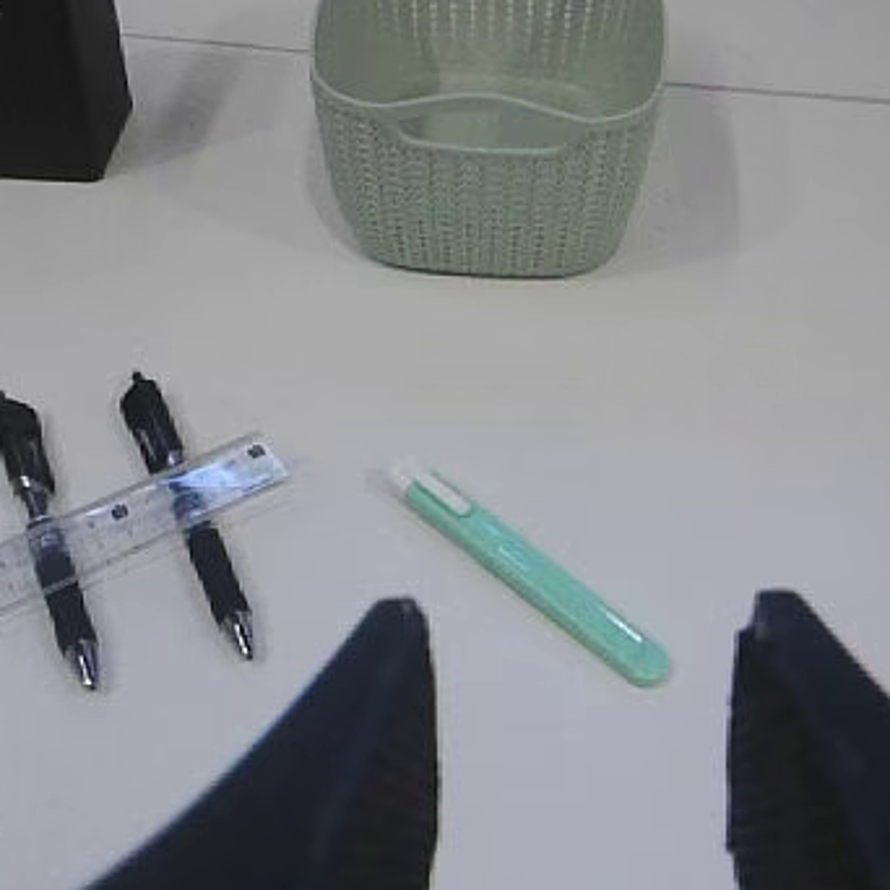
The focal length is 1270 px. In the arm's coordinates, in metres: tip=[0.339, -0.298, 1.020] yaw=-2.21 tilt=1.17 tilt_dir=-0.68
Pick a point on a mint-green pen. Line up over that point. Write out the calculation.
Mint-green pen: pixel (433, 498)
Where the gripper would land: below the image
Gap right in the image ≈ -0.025 m
Gap up in the image ≈ 0.215 m
Image right, in the arm's axes = (cos(yaw), sin(yaw)) = (cos(-2.21), sin(-2.21)) = (-0.597, -0.803)
Image up, in the arm's axes = (-sin(yaw), cos(yaw)) = (0.803, -0.597)
Move = gap right × image right + gap up × image up = -0.025 × (-0.597, -0.803) + 0.215 × (0.803, -0.597) = (0.188, -0.108) m
New position = tip + move = (0.339, -0.298) + (0.188, -0.108) = (0.527, -0.406) m
Distance to move = √(0.188² + (-0.108)²) = 0.217 m
Lined up before the move (within 0.02 m)? 0.217 ≥ 0.02, so no
